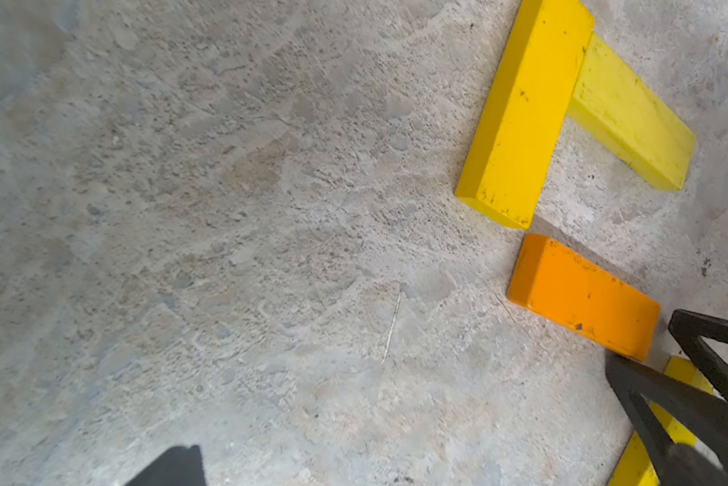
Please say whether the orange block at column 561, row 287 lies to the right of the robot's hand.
Yes.
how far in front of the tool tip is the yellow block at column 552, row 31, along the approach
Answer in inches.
Approx. 5 in.
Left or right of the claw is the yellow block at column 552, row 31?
Right.
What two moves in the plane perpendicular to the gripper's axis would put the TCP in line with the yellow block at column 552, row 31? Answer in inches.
2 in to the right, 2 in up.
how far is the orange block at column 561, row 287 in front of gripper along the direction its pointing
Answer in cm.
Approx. 9 cm.
